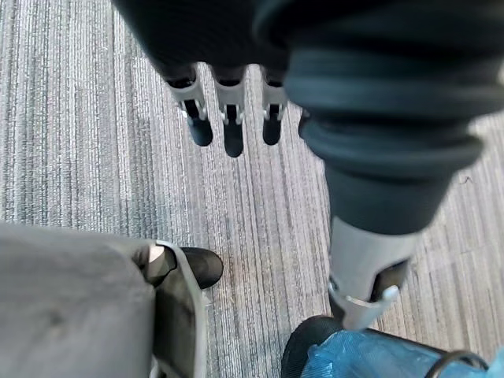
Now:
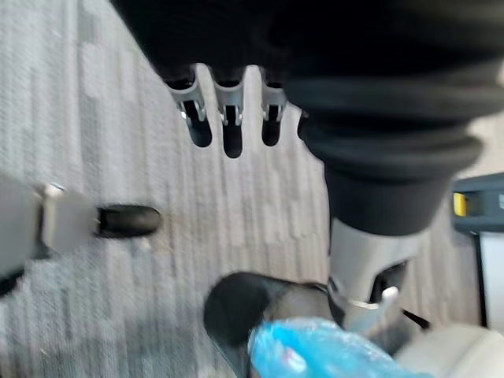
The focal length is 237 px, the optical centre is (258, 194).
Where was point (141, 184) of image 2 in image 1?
[199, 220]
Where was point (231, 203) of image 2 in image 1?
[297, 238]
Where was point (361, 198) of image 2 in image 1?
on the gripper
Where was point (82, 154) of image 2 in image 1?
[131, 187]
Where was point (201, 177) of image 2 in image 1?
[264, 208]
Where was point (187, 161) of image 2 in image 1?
[247, 189]
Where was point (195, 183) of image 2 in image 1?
[258, 215]
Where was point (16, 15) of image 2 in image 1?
[57, 24]
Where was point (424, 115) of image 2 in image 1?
on the gripper
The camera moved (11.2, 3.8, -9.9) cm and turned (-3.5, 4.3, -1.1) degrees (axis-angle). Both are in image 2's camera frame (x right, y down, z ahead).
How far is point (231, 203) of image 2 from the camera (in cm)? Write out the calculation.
Match in image 1: (297, 238)
Lens distortion: small
Corrected for the turn = (297, 238) rotated by (3.5, -4.3, 1.1) degrees = (278, 223)
Parallax in x = 278 - 231 = 47 px
Pixels from centre = 278 - 258 = 20 px
Depth = (focal length * move right - pixels from centre * move ahead) / parallax = (237 * 11.2 - 20 * (-9.9)) / 47 = (2654.4 - (-198)) / 47 = 2852.4 / 47 = 60.7 cm
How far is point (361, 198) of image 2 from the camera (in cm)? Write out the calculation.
Match in image 1: it moves with the camera, so can't triangulate
Depth by eye ~ 6.0 cm
